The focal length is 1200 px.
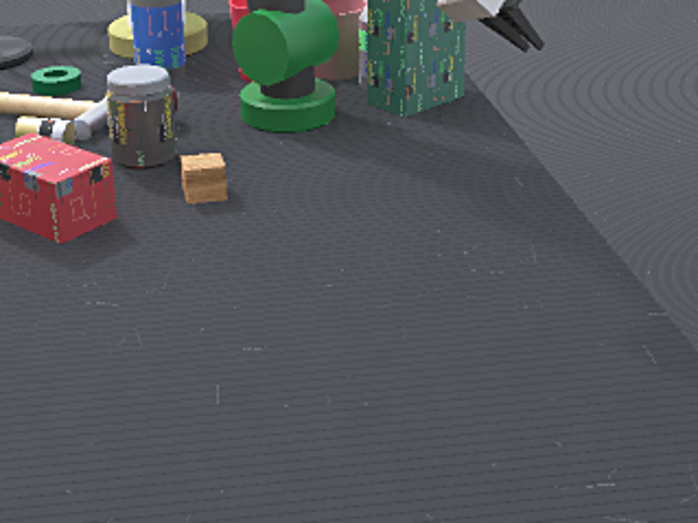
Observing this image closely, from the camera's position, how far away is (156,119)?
49.90 inches

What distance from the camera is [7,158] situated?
1159 millimetres

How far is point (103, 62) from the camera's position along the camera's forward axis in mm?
1627

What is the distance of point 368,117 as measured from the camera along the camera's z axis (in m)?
1.429

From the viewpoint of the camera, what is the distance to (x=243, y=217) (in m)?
1.185

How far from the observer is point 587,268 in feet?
3.577

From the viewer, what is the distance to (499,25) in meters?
1.187

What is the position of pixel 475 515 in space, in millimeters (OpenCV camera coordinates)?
(81, 162, 793)

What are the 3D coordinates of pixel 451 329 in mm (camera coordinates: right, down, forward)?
(83, 55, 997)

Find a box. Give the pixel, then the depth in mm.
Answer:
[410,42], 1386 mm

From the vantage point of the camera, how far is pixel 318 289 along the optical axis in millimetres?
1056
